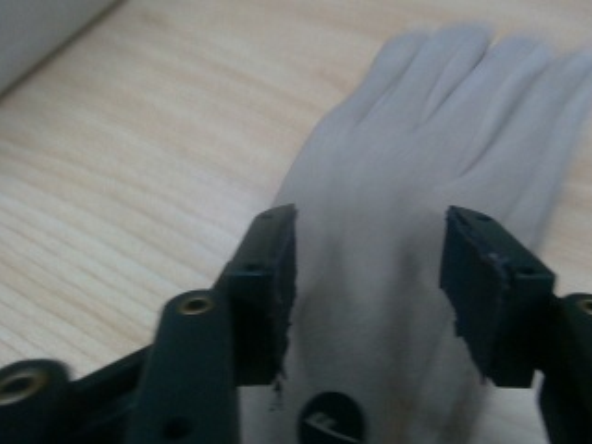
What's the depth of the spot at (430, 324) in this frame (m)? ~0.108 metres.
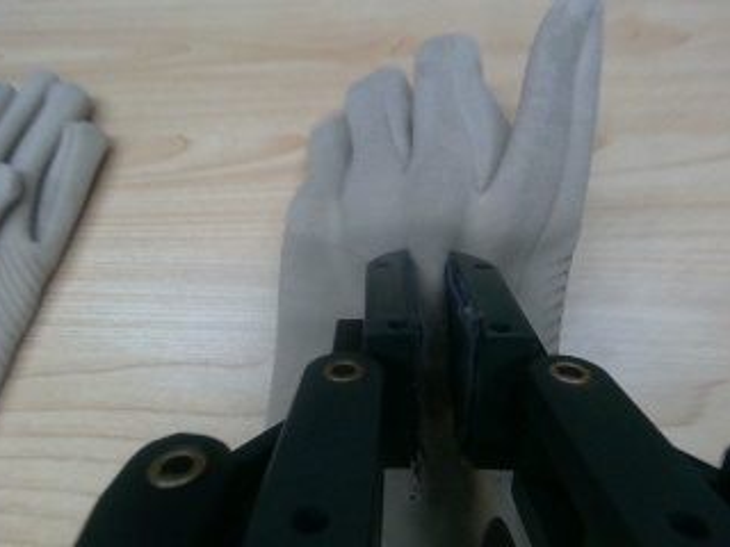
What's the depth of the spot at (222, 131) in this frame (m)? ~0.211 metres.
